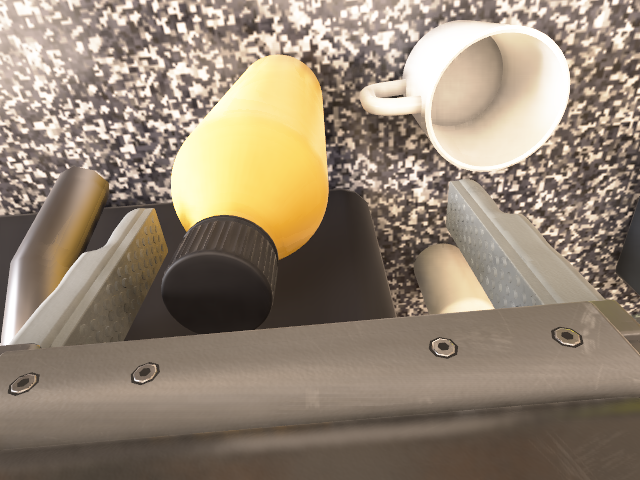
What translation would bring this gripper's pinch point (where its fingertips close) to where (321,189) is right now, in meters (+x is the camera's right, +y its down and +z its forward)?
(0.007, -0.012, 0.009)

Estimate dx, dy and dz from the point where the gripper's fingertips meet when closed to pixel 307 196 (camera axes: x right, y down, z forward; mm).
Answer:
(1, -8, 0)

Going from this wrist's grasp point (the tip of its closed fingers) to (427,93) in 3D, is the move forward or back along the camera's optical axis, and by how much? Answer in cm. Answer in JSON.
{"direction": "forward", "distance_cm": 8.9}

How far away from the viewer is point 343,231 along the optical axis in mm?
299

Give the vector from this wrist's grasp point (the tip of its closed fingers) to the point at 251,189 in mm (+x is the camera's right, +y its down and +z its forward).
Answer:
(-17, -8, -19)

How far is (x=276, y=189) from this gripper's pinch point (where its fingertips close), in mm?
19

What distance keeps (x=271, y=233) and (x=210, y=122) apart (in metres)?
0.06

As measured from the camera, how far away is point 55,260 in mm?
203

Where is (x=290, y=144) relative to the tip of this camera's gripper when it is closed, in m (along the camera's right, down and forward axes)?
(-0.005, -0.028, -0.001)

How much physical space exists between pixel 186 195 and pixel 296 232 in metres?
0.04

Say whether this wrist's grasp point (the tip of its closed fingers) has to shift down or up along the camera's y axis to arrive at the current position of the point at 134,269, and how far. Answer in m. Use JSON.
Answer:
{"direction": "down", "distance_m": 0.019}

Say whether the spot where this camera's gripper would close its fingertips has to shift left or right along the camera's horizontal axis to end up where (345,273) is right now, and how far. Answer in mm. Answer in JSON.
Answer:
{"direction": "right", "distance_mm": 22}

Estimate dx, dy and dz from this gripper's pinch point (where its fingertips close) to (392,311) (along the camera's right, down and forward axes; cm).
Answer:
(4.7, 5.0, 7.5)

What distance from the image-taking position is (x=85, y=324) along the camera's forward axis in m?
0.11

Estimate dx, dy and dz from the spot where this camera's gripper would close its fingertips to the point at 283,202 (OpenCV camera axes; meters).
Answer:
(-0.007, -0.005, -0.012)

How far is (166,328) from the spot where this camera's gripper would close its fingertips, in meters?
0.11

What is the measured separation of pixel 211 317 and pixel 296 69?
0.21 m

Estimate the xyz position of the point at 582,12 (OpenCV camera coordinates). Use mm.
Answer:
(196, -170, 314)

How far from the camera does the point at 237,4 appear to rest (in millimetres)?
309

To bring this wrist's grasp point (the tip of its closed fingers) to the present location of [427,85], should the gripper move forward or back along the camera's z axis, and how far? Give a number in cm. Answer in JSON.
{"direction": "forward", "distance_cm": 9.2}
